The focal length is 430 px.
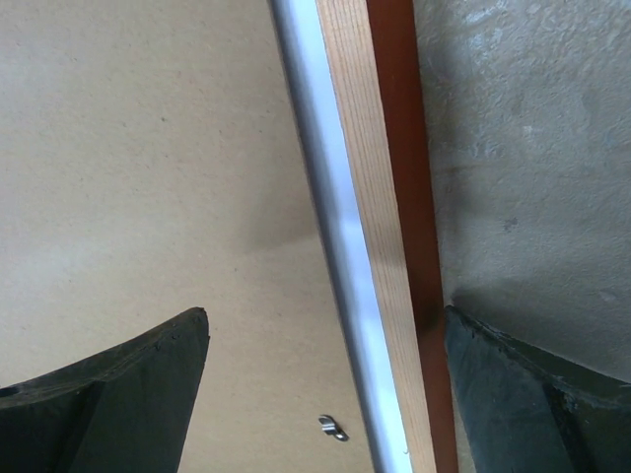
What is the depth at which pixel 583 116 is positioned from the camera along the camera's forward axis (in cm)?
9.2

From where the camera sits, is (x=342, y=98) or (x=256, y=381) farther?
(x=256, y=381)

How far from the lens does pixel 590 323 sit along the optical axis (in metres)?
0.118

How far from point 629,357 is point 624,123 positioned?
0.222 feet

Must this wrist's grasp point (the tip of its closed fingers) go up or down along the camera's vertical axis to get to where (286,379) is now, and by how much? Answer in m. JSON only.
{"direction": "down", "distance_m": 0.041}

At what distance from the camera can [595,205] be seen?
0.100m

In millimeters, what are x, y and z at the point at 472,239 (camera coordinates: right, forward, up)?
(48, 129, -1)

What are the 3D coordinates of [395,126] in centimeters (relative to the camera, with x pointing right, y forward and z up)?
(2.0, 10.9, 2.8)

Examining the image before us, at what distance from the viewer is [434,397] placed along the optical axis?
6.30 inches

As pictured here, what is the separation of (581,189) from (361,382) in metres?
0.128

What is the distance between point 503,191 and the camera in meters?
0.114

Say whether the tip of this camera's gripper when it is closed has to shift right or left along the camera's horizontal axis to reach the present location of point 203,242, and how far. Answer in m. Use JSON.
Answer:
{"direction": "left", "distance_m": 0.048}

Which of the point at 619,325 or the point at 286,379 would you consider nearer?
the point at 619,325

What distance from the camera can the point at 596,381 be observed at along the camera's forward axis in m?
0.078

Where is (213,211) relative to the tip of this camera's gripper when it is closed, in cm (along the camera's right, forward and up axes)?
(-4.1, 1.4, 3.8)

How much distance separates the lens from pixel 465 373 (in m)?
0.122

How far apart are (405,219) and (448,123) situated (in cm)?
2.8

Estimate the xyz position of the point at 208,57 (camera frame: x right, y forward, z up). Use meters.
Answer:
(-0.032, 0.130, 0.054)

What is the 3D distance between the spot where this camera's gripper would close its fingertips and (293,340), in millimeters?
46

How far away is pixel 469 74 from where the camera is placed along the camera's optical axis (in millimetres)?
103

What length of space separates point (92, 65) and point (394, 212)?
0.113 m

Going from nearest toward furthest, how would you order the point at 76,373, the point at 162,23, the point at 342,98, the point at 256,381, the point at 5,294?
the point at 76,373 → the point at 342,98 → the point at 162,23 → the point at 256,381 → the point at 5,294

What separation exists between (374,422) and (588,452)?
0.503 ft

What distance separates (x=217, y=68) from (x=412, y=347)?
10.9 centimetres

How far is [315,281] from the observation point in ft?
0.538

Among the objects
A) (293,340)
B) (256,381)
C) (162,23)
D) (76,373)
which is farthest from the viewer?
(256,381)

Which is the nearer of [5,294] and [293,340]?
[293,340]
